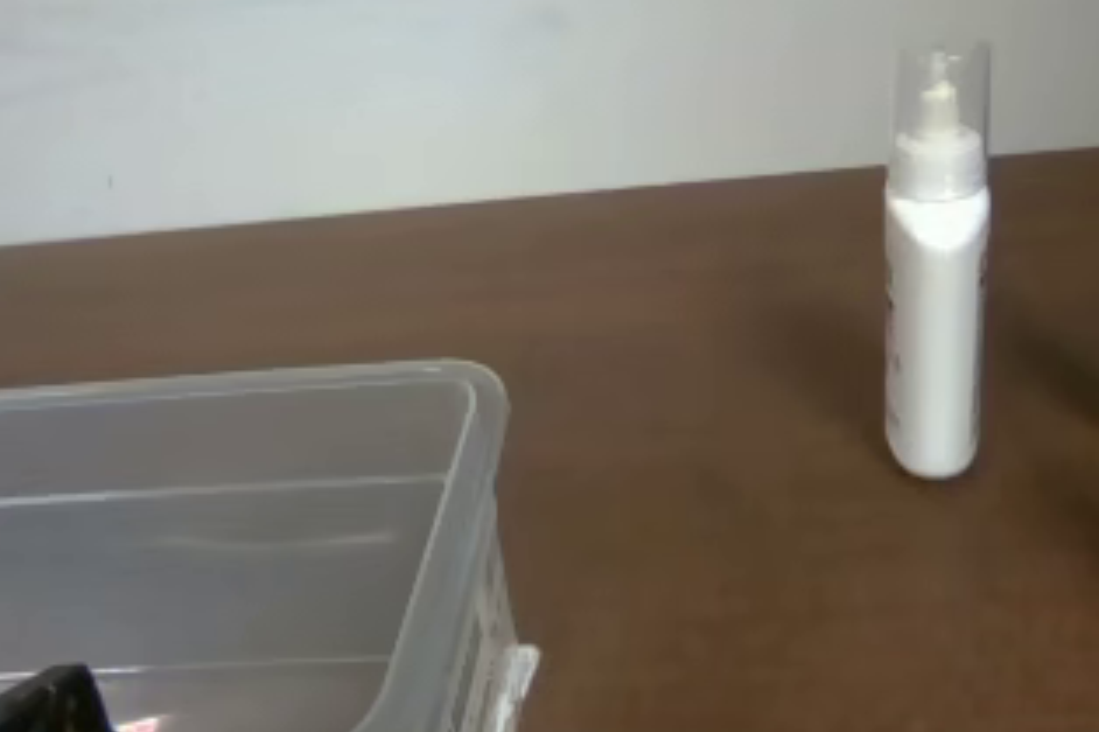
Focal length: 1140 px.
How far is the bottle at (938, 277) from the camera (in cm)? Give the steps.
Actual size: about 13.9 cm
Edge pixels: (938, 50), (938, 478)
Size in pixels = 478 - 50 = 428 px
Depth = focal length * actual size / size in pixels = 1140 * 13.9 / 428 = 37.0 cm
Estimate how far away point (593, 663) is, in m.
0.329
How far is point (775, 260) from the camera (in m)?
0.533
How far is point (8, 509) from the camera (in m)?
0.312
